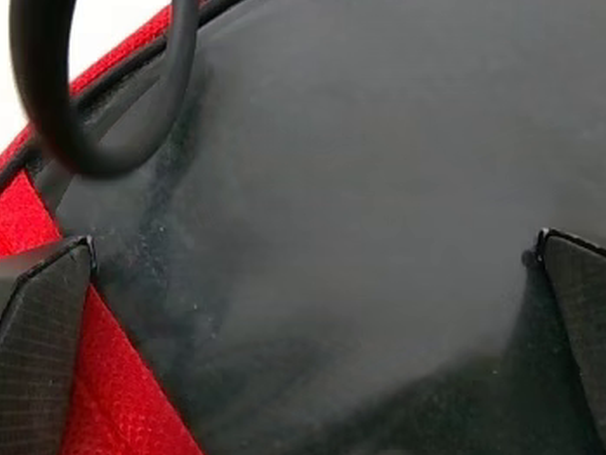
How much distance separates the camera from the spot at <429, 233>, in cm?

About 10.7 cm

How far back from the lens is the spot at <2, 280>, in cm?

About 7.5 cm

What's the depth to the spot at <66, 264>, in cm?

About 8.9 cm

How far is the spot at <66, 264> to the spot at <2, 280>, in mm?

About 14 mm

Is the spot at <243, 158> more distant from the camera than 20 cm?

Nope

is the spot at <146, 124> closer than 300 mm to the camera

Yep

